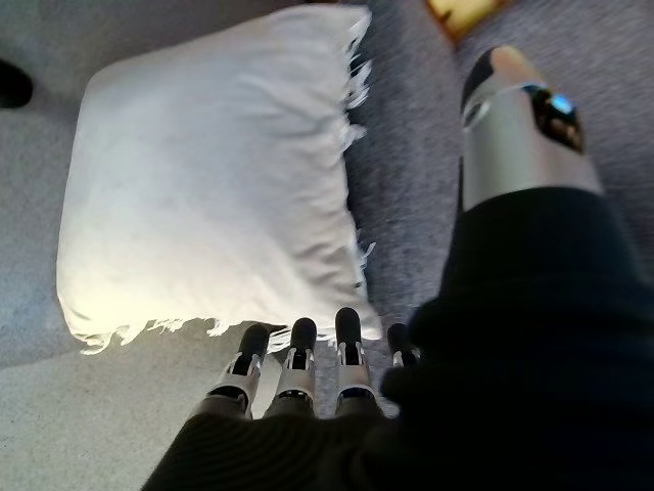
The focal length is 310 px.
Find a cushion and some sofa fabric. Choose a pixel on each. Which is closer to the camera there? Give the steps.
Cushion: at (203, 194), depth ≈ 27.9 cm
Sofa fabric: at (409, 184), depth ≈ 33.4 cm
Compare the depths: 27.9 < 33.4
Answer: cushion
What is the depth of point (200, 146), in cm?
28.4
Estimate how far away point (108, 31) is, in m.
0.491
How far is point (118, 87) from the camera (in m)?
0.350
